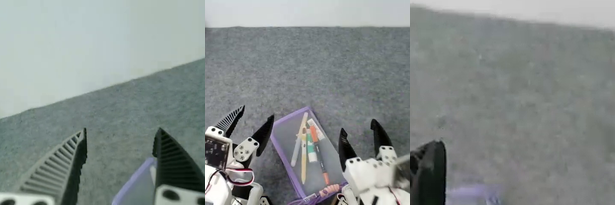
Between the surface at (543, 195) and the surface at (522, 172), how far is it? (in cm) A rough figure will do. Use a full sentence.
The direct distance between the surface at (522, 172) and the surface at (543, 195) works out to 3 cm.
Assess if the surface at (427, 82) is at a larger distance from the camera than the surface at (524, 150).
yep
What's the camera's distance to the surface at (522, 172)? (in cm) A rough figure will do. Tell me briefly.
The surface at (522, 172) is at a depth of 39 cm.
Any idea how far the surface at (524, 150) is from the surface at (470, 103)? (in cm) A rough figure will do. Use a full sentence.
Going straight from the surface at (524, 150) to the surface at (470, 103) covers 9 cm.
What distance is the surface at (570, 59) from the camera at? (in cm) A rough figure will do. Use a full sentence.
Measured from the camera, the surface at (570, 59) is 52 cm away.
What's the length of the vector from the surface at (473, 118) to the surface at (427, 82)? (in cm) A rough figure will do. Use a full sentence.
From the surface at (473, 118) to the surface at (427, 82) it is 8 cm.
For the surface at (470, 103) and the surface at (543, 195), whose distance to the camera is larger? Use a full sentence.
Given the surface at (470, 103) and the surface at (543, 195), the farther one from the lens is the surface at (470, 103).
